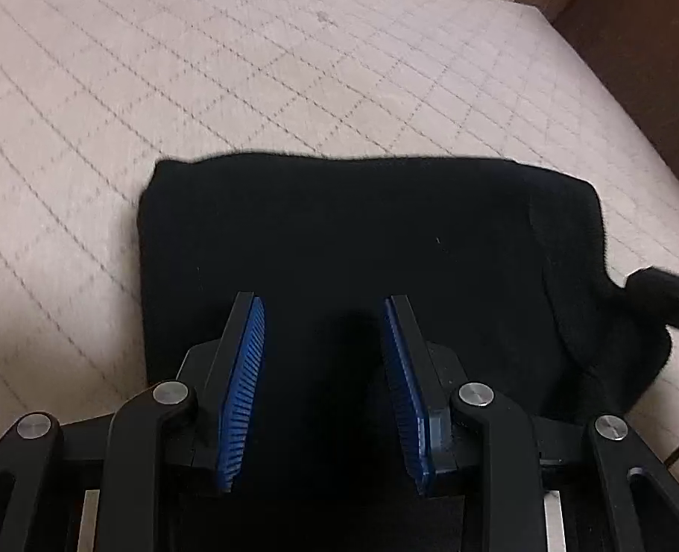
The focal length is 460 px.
Tell me the distance from the viewpoint to the spot at pixel (463, 428). In m, please. Roughly is fine. Use a full sentence.
The scene depth at the spot at pixel (463, 428) is 0.08 m.
How far is it from the folded black fabric pants at (369, 250) over to the spot at pixel (466, 175)? In m, please. Roughly is fine. Use a full sentence.
The distance from the folded black fabric pants at (369, 250) to the spot at pixel (466, 175) is 0.06 m.
What's the distance between the spot at pixel (463, 428) and the spot at pixel (603, 327)? In m, please. Roughly is fine. Use a full sentence.
distance from the spot at pixel (463, 428) to the spot at pixel (603, 327) is roughly 0.13 m
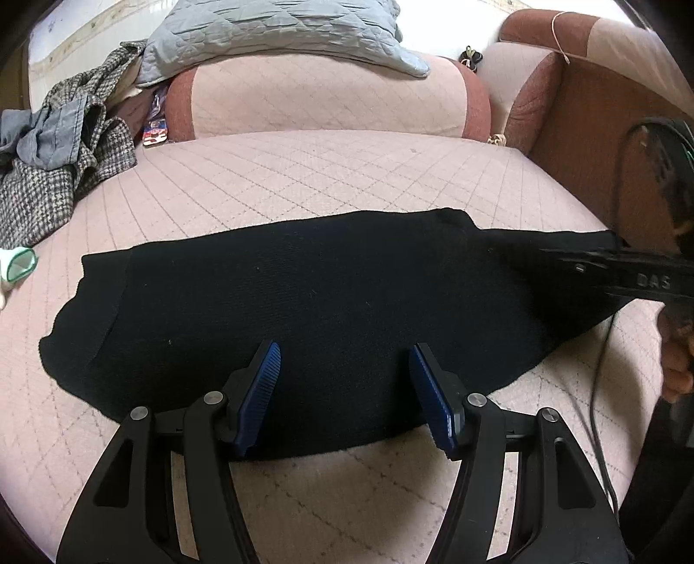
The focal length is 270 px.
Tell me the distance from the viewpoint to the pink sofa seat at (325, 182). In m, please. Roughly is fine. Use a full sentence.
The scene depth at the pink sofa seat at (325, 182) is 0.28 m.
How far is it from the backrest cushion at (325, 95) over to the black pants at (303, 303)? In m, please. Roughly is fine. Use a full sentence.
The distance from the backrest cushion at (325, 95) to the black pants at (303, 303) is 0.51 m.
What's the distance between the spot at pixel (337, 191) and the spot at pixel (254, 117)? In m, please. Roughly is fine. Use a full sentence.
distance from the spot at pixel (337, 191) to the spot at pixel (254, 117) is roughly 0.37 m
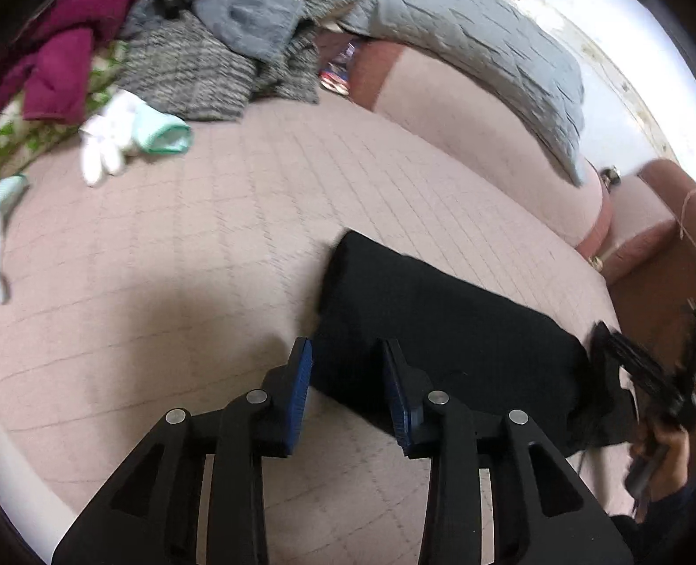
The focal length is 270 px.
Tell me the distance from the viewpoint to the pink bolster at (479, 148). In m, please. Roughly is fine. Use a full sentence.
The scene depth at the pink bolster at (479, 148) is 0.49 m.
How far is it from the pink bolster at (479, 148) over to the spot at pixel (335, 375)? In m, please. Roughly is fine. Use a full sentence.
The distance from the pink bolster at (479, 148) to the spot at pixel (335, 375) is 0.57 m.
What's the distance between the spot at pixel (177, 106) and the spot at pixel (357, 496)? In m, please. Roughly is fine. Use a full sentence.
distance from the spot at pixel (177, 106) to the spot at pixel (357, 496) is roughly 0.40 m
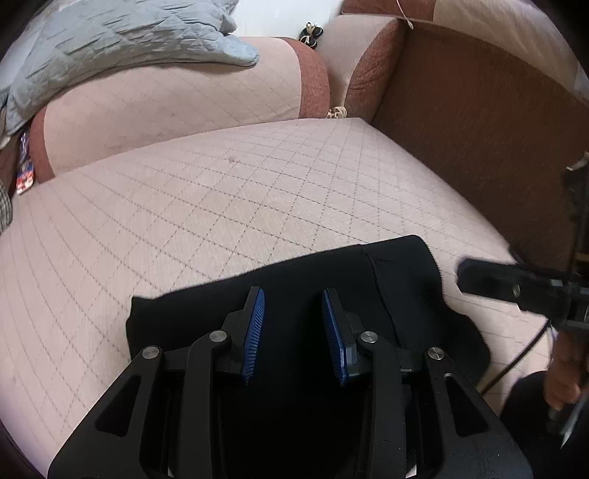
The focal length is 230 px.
Tell me the distance from the viewpoint to the quilted pink cushion at (228, 206). In m, please. Roughly is fine. Use a full sentence.
The scene depth at the quilted pink cushion at (228, 206) is 0.25 m.
How far is it from the quilted pink cushion at (228, 206) over to the spot at pixel (141, 336)? In m, please. Roughly is fine. Use a full sentence.
The distance from the quilted pink cushion at (228, 206) to the spot at pixel (141, 336) is 0.17 m.
What's the distance between the spot at pixel (133, 145) and the spot at pixel (415, 216)? In m, please. Roughly is fine. Use a full sentence.
distance from the spot at pixel (133, 145) to the spot at pixel (415, 216) is roughly 0.54 m
